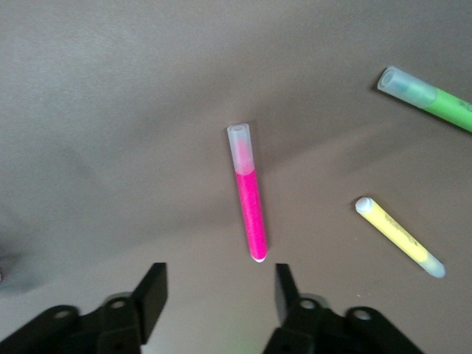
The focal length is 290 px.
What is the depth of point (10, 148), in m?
0.217
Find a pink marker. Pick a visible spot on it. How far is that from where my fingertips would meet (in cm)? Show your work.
Where the fingertips would meet: at (220, 288), depth ≈ 16.4 cm
Pink marker: at (248, 206), depth ≈ 23.7 cm
Ahead = object depth - fingertip depth = 23.7 - 16.4 = 7.3 cm
Right of the fingertips ≈ 1.9 cm
Down from the fingertips ≈ -4.1 cm
Straight-line distance = √(ahead² + right² + down²) = √(7.3² + 1.9² + (-4.1)²) = 8.6 cm
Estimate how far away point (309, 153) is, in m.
0.223
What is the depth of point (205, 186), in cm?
23.8
